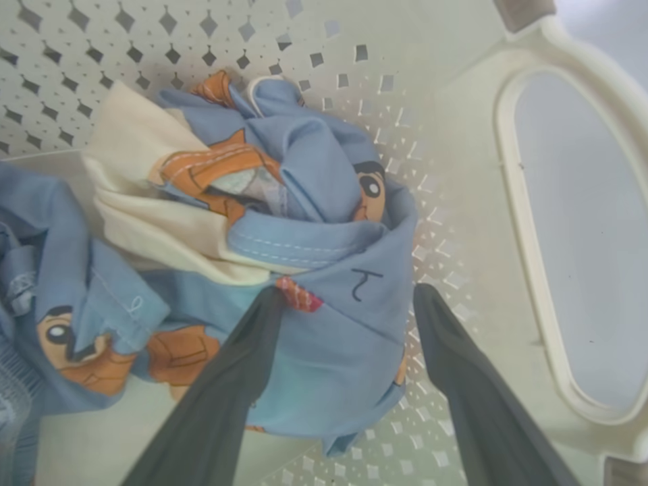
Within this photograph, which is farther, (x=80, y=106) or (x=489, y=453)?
(x=80, y=106)

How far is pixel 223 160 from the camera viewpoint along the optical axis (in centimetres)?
10.5

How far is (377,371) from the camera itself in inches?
4.46

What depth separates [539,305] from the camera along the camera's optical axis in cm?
9.3

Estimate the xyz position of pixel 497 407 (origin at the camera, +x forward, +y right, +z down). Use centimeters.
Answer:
(5.9, 3.3, 3.1)

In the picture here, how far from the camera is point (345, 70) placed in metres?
0.123

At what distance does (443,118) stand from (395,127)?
0.021m

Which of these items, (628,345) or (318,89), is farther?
(628,345)

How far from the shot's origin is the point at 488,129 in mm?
95

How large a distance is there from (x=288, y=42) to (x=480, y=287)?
111 millimetres

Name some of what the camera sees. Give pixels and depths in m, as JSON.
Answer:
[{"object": "clothes", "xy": [331, 222], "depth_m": 0.107}]

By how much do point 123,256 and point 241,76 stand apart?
0.084m

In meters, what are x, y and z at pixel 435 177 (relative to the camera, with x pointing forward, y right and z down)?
(0.116, 0.040, -0.023)

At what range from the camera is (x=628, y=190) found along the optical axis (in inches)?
13.16

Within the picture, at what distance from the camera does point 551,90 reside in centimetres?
30.7

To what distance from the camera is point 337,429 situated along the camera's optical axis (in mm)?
116

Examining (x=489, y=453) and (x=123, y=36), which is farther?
(x=123, y=36)

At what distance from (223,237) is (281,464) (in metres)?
0.142
